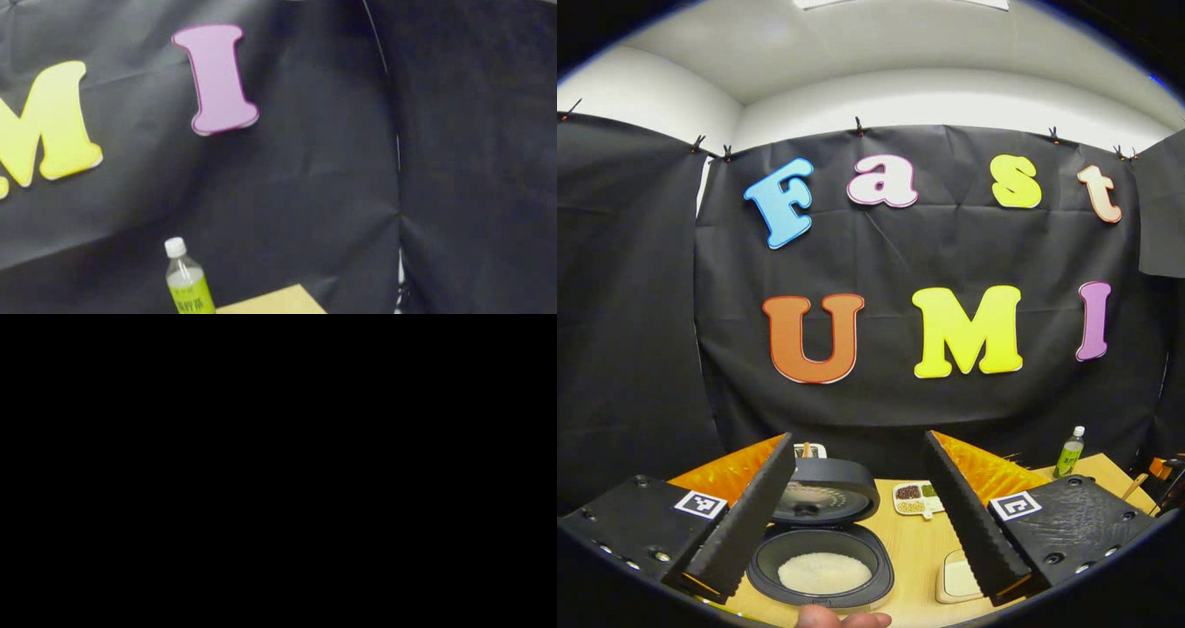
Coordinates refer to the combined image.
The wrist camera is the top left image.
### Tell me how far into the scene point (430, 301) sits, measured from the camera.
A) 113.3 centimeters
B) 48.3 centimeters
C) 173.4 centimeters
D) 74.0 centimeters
D

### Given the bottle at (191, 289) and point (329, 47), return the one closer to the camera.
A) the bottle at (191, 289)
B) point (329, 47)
A

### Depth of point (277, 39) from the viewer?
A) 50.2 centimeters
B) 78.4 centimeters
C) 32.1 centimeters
B

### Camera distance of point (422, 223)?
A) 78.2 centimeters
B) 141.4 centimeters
A

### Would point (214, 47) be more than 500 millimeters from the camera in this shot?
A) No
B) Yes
B

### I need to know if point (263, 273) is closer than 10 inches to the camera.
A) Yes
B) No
B

